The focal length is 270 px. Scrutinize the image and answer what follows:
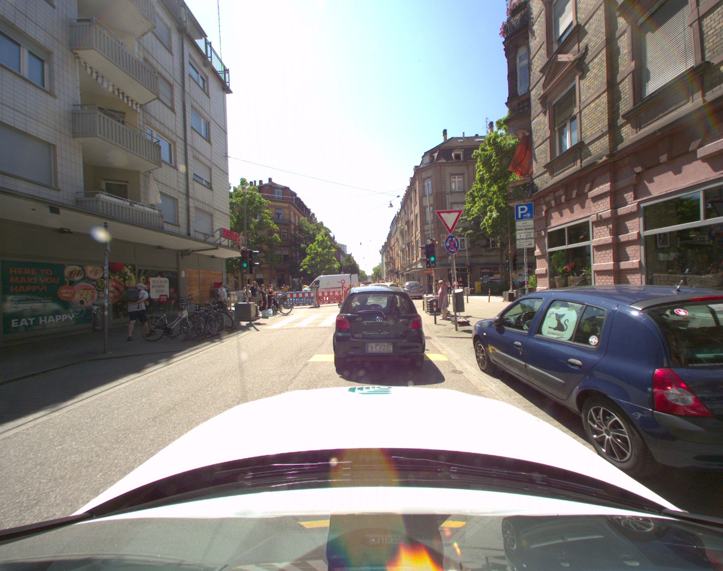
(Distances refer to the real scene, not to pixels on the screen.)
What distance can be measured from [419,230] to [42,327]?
106 ft

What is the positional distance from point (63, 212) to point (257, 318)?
738 centimetres

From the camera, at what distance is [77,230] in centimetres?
877

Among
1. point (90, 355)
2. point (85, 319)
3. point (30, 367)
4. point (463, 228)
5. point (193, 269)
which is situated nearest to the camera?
point (30, 367)

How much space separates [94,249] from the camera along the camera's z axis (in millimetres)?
9537

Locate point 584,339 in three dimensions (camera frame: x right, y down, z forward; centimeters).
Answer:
(202, 51, 251)

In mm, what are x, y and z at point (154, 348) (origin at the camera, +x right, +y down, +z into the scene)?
(-5516, 1674, 7053)

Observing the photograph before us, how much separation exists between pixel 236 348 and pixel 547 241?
36.5 ft

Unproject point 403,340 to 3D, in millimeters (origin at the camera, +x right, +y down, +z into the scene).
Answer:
(621, 937, 4521)

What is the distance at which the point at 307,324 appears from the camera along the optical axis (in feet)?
34.8

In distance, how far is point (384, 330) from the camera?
4.50 metres

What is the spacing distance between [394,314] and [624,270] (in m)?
6.79

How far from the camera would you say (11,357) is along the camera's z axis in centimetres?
620

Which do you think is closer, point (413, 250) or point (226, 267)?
point (226, 267)

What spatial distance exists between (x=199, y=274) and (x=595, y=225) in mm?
17825

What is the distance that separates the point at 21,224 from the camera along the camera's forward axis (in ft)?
24.8

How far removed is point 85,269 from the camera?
924cm

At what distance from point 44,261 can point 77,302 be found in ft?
5.05

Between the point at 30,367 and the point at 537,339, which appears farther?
the point at 30,367

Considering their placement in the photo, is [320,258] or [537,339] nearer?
[537,339]

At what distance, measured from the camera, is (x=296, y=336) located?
8184mm

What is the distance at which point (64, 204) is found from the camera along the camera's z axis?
6843 millimetres

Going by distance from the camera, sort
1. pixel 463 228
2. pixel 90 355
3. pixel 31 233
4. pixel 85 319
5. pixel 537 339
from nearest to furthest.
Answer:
pixel 537 339 < pixel 90 355 < pixel 31 233 < pixel 85 319 < pixel 463 228
